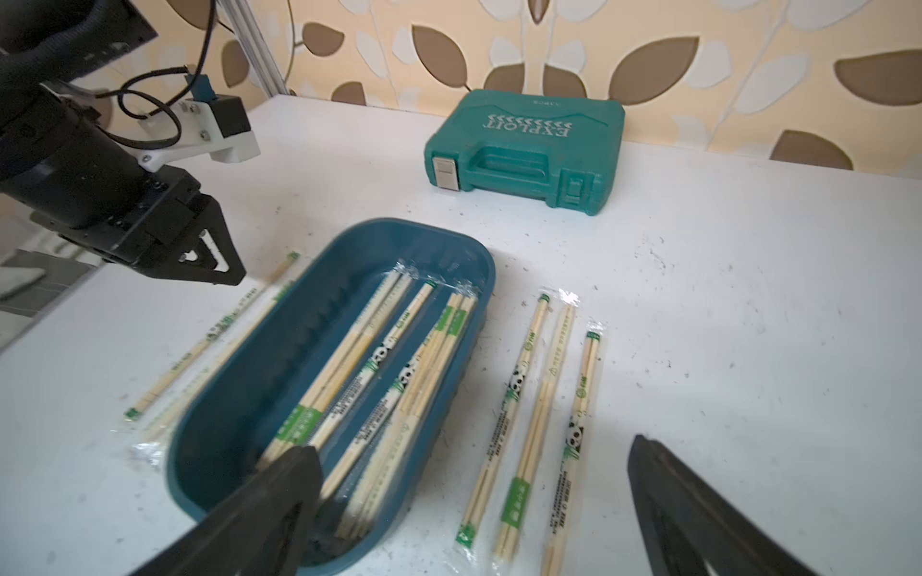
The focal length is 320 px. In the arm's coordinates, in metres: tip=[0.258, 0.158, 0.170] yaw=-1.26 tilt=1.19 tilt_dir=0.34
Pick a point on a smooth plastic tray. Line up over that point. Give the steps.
Smooth plastic tray: pixel (225, 430)
Going straight down, the gripper lands at: (487, 538)
Error right in the image ≈ -0.196 m
Error up in the image ≈ 0.058 m
Image right, in the arm's axes = (cos(yaw), sin(yaw)) = (cos(-1.26), sin(-1.26)) = (0.306, -0.952)
Image up, in the arm's axes = (-sin(yaw), cos(yaw)) = (0.952, 0.306)
Move = error right × image right + error up × image up = -0.196 × (0.306, -0.952) + 0.058 × (0.952, 0.306) = (-0.005, 0.204) m
New position = tip + move = (0.258, 0.158) + (-0.005, 0.204) = (0.253, 0.362) m
Length of the move = √((-0.005)² + 0.204²) = 0.204 m
Lined up before moving (within 0.02 m)? 0.204 ≥ 0.02, so no
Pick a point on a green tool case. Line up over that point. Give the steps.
Green tool case: pixel (533, 147)
Going straight down, the gripper lands at: (487, 538)
Error right in the image ≈ 0.074 m
Error up in the image ≈ 0.371 m
Image right, in the arm's axes = (cos(yaw), sin(yaw)) = (cos(-1.26), sin(-1.26)) = (0.306, -0.952)
Image up, in the arm's axes = (-sin(yaw), cos(yaw)) = (0.952, 0.306)
Move = error right × image right + error up × image up = 0.074 × (0.306, -0.952) + 0.371 × (0.952, 0.306) = (0.376, 0.043) m
New position = tip + move = (0.258, 0.158) + (0.376, 0.043) = (0.634, 0.201) m
Length of the move = √(0.376² + 0.043²) = 0.378 m
Lined up before moving (within 0.02 m)? 0.378 ≥ 0.02, so no
